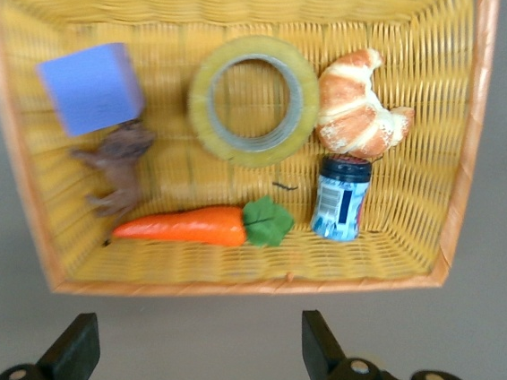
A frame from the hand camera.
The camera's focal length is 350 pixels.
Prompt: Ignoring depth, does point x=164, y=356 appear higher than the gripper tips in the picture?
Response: no

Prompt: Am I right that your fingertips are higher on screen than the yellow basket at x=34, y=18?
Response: no

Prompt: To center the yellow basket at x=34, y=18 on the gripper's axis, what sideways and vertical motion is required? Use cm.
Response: 14.5 centimeters left / 18.7 centimeters up

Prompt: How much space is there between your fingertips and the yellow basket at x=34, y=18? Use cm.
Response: 27.8 centimeters

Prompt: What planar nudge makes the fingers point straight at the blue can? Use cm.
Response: 12.5 centimeters right / 5.3 centimeters up

